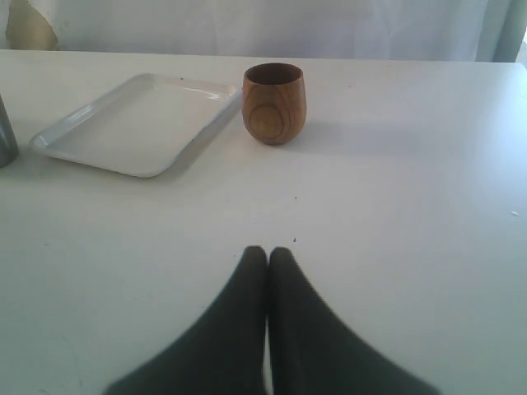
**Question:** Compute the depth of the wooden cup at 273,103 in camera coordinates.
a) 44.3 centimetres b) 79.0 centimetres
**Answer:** a) 44.3 centimetres

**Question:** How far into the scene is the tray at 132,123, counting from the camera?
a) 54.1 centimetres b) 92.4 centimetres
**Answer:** a) 54.1 centimetres

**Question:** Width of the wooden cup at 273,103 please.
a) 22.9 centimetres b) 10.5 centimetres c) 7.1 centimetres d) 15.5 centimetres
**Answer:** c) 7.1 centimetres

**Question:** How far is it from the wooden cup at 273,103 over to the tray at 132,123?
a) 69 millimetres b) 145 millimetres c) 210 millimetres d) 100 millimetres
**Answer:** c) 210 millimetres

